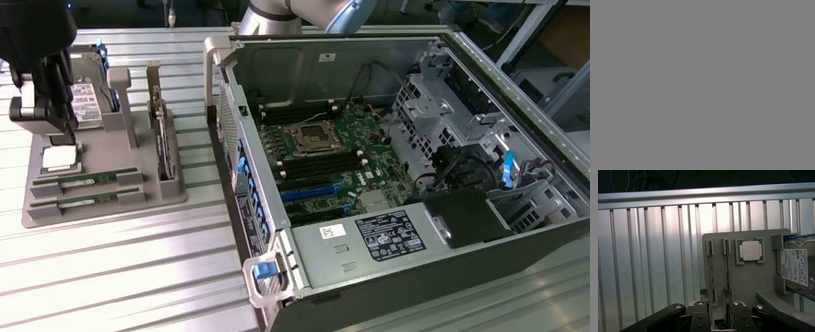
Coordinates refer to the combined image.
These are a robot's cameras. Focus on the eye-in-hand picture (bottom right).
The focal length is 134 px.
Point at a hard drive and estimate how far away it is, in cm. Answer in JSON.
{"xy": [796, 267], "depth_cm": 23.8}
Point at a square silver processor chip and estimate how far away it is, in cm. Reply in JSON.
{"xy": [751, 250], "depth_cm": 29.4}
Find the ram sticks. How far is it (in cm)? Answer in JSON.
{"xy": [710, 274], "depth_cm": 30.3}
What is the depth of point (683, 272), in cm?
31.5
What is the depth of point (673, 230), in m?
0.31
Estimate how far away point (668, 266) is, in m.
0.31
